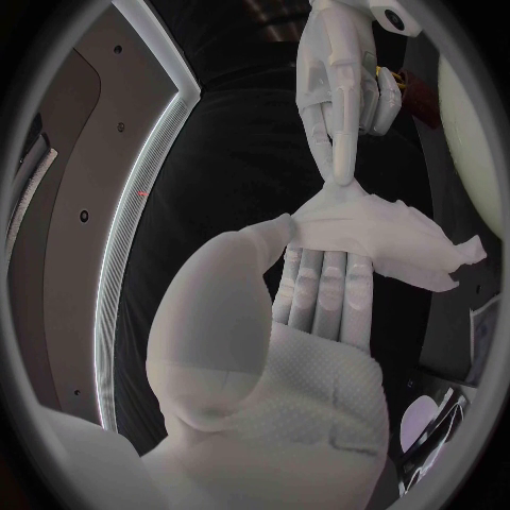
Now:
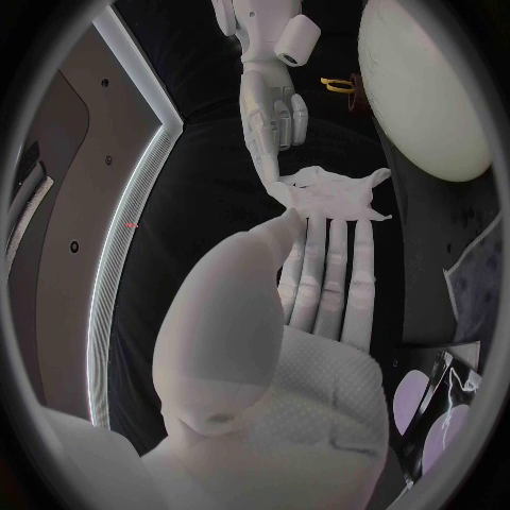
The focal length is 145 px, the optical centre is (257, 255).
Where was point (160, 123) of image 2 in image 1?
[177, 90]
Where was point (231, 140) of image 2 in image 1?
[252, 112]
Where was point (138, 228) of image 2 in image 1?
[150, 197]
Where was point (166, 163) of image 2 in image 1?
[181, 130]
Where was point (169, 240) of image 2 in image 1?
[182, 211]
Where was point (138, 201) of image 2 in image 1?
[151, 169]
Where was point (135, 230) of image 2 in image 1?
[147, 198]
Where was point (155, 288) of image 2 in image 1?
[166, 260]
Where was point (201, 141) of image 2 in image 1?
[220, 110]
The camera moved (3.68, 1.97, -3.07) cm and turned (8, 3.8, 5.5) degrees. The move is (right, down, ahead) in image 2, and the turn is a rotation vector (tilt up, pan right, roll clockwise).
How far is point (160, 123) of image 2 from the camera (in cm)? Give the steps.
Same point in image 1: (177, 90)
Lens distortion: too large to triangulate
Depth ~ 98.6 cm
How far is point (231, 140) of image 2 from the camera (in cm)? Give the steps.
Same point in image 1: (252, 112)
Lens distortion: too large to triangulate
Depth ~ 90.5 cm
